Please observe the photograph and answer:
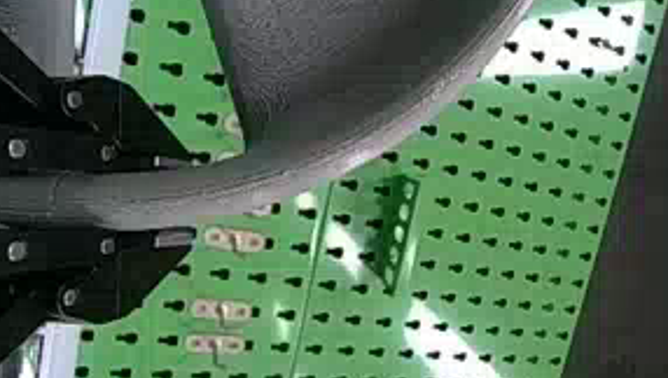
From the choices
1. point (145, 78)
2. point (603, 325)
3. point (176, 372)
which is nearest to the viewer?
point (145, 78)

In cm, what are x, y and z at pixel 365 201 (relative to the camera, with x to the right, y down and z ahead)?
(4.7, 1.9, 72.3)

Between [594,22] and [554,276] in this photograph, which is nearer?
[594,22]

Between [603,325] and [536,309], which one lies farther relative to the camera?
[603,325]

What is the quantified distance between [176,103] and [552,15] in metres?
0.556

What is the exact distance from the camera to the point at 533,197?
78.7cm

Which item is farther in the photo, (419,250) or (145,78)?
(419,250)

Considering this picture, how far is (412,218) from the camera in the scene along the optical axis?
0.675m

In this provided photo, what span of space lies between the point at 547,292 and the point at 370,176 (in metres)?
0.388

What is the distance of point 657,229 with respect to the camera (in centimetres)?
95.6

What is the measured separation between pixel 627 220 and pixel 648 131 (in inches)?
6.97

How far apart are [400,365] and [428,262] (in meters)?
0.170

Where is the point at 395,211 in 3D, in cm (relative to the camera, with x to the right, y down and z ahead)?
(8.9, 3.2, 71.1)

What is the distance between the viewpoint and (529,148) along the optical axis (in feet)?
2.525

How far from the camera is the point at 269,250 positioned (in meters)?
0.704

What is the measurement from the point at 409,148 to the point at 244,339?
35.7 centimetres

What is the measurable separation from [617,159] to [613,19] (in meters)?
0.231

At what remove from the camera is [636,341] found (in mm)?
1005

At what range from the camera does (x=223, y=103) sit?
658 millimetres

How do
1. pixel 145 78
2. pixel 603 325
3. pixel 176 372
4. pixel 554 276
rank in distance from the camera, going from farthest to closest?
pixel 603 325
pixel 554 276
pixel 176 372
pixel 145 78

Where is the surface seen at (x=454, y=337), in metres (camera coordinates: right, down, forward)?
(0.197, 0.242, 0.801)

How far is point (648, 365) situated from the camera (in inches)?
40.45

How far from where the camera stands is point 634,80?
2.607 feet
